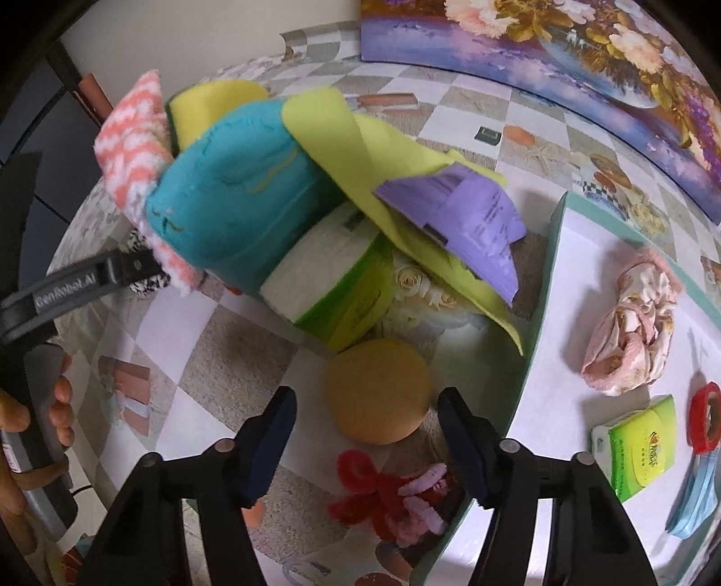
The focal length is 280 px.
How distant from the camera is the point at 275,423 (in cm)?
9.0

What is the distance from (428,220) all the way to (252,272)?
0.061m

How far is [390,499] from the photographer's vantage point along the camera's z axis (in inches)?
3.84

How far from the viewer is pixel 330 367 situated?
0.126 meters

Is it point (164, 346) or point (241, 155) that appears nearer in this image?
point (241, 155)

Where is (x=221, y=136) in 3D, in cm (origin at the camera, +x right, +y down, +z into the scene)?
(-6.0, -7.5, 8.5)

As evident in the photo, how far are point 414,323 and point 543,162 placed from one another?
17.8cm

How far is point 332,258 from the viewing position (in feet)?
0.280

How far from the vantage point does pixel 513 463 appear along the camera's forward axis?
2.43 inches

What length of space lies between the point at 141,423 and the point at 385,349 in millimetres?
183

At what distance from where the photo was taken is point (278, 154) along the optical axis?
7.4 cm

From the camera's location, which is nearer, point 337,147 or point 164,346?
point 337,147

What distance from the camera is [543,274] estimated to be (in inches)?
4.93

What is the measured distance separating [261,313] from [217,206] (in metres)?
0.089

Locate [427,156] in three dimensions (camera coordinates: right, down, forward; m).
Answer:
(0.040, -0.103, 0.151)

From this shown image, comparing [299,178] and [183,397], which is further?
[183,397]

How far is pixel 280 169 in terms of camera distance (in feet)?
0.240
